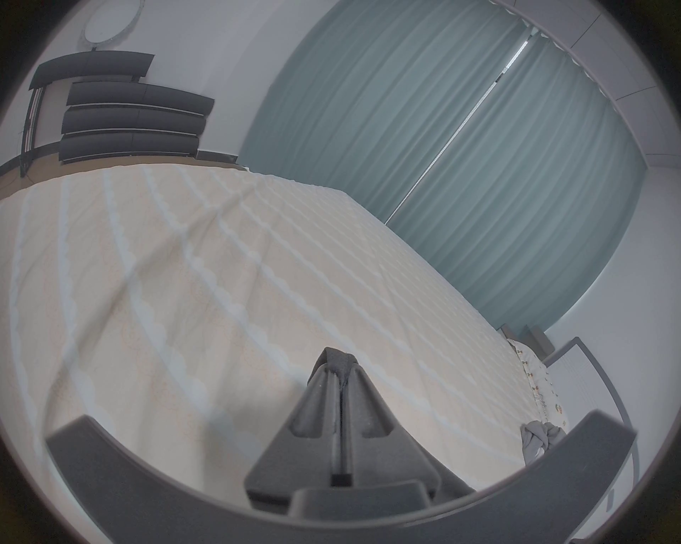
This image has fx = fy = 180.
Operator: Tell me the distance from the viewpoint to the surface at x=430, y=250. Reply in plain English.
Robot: The depth of the surface at x=430, y=250 is 122.3 centimetres.
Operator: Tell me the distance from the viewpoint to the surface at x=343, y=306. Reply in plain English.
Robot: The depth of the surface at x=343, y=306 is 27.3 centimetres.
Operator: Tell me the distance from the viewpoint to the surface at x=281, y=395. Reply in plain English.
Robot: The depth of the surface at x=281, y=395 is 13.5 centimetres.
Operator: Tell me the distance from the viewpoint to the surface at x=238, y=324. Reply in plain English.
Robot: The depth of the surface at x=238, y=324 is 16.0 centimetres.
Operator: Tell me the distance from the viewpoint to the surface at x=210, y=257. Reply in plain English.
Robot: The depth of the surface at x=210, y=257 is 19.1 centimetres.
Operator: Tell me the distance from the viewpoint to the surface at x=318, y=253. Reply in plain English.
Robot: The depth of the surface at x=318, y=253 is 34.4 centimetres.
